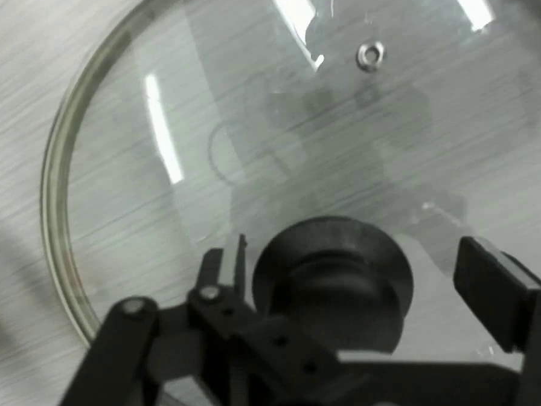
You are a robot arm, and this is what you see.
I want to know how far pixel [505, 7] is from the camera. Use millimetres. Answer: 161 millimetres.
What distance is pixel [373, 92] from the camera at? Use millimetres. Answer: 175 millimetres.
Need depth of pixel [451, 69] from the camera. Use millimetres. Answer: 170 millimetres.
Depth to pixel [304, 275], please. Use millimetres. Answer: 150 millimetres.
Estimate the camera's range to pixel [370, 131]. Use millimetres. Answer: 181 millimetres.
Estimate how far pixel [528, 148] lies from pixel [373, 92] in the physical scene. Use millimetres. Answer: 66 millimetres.
